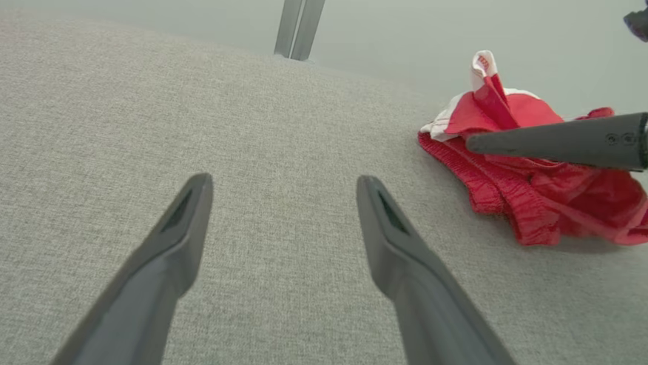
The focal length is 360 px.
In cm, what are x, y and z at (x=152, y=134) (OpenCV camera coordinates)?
(-12.0, -3.4, 23.7)

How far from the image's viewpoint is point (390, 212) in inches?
3.69

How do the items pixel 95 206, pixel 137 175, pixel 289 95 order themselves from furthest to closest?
pixel 289 95 > pixel 137 175 > pixel 95 206

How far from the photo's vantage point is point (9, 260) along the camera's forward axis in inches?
5.91

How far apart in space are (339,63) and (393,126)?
47.9 cm

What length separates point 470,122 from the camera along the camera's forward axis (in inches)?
10.25

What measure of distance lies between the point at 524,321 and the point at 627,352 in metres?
0.069

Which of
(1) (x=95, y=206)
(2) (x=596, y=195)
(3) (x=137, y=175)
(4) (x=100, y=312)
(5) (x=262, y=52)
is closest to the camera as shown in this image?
(4) (x=100, y=312)

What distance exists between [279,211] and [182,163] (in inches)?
2.81

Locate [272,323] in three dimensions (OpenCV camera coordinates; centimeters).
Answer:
(-2.5, 6.8, 17.4)

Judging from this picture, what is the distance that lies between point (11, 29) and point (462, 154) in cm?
42.3

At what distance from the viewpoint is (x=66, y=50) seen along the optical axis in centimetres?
28.7

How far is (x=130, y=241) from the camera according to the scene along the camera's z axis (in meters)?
0.177

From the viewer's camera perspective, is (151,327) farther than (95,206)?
No

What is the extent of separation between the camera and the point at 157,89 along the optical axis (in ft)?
0.911

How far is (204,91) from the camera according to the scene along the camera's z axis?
29.6cm

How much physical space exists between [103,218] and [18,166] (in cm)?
6.6

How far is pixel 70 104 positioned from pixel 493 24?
0.790 meters

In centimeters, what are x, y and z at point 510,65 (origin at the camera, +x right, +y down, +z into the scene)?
(40.4, -25.7, 82.9)

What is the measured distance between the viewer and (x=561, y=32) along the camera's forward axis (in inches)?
31.15

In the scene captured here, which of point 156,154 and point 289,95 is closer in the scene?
point 156,154

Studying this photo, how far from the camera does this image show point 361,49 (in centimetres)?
76.3

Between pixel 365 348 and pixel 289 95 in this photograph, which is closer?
pixel 365 348
